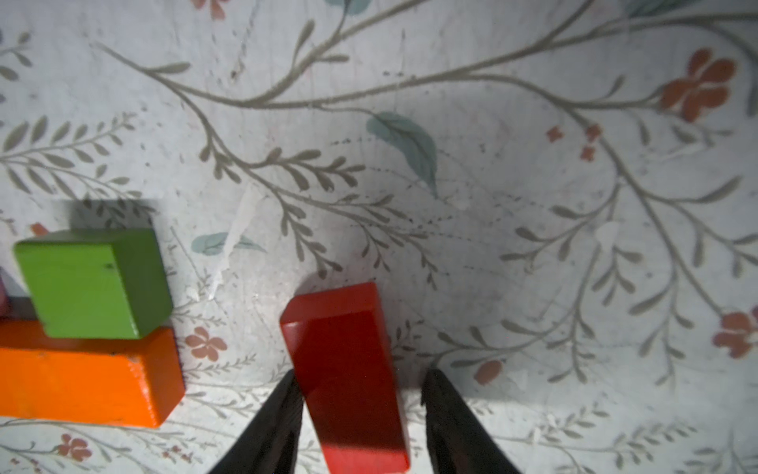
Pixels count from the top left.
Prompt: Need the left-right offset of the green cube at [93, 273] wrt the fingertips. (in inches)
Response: Measured left/right from the fingertips, the green cube at [93, 273] sits 3.1 inches left.

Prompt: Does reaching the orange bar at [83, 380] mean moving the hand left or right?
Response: Horizontally, the orange bar at [83, 380] is offset from the gripper to the left.

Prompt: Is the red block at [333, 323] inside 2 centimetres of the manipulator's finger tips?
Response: No.

